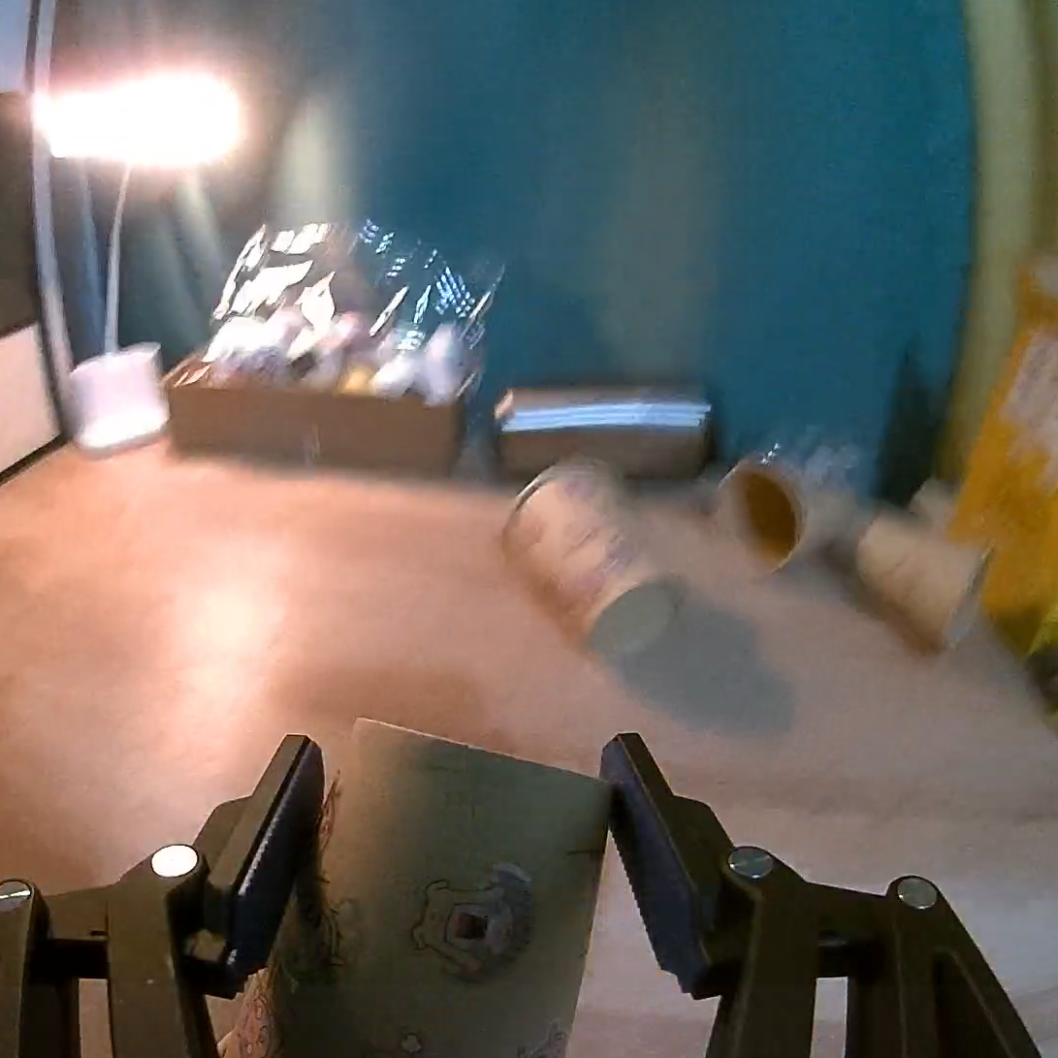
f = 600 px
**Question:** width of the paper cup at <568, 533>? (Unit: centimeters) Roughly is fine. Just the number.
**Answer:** 5

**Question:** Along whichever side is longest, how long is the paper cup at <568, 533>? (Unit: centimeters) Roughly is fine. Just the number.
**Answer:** 10

